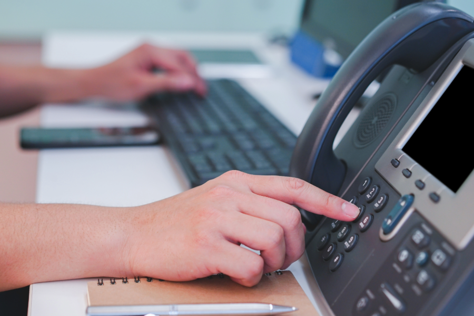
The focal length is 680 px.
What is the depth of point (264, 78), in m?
0.945
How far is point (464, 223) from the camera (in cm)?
42.6
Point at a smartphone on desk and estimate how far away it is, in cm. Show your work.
Location: (88, 137)
Edge pixels: (20, 138), (160, 136)
Size in the image = √((160 − 20)² + (138 − 136)²) = 140 px
Physical size ≈ 14.3 cm
Depth = focal length × physical size ÷ size in the image = 680 × 14.3 ÷ 140 = 69.5 cm
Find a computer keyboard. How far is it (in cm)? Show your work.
Location: (222, 132)
Edge pixels: (145, 110), (292, 152)
Size in the image = √((292 − 145)² + (152 − 110)²) = 153 px
Physical size ≈ 15.5 cm
Depth = focal length × physical size ÷ size in the image = 680 × 15.5 ÷ 153 = 68.9 cm
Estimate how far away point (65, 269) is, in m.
0.493
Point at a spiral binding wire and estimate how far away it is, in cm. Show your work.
Location: (150, 279)
Edge pixels: (97, 281), (282, 273)
Size in the image = √((282 − 97)² + (281 − 273)²) = 185 px
Physical size ≈ 13.2 cm
Depth = focal length × physical size ÷ size in the image = 680 × 13.2 ÷ 185 = 48.5 cm
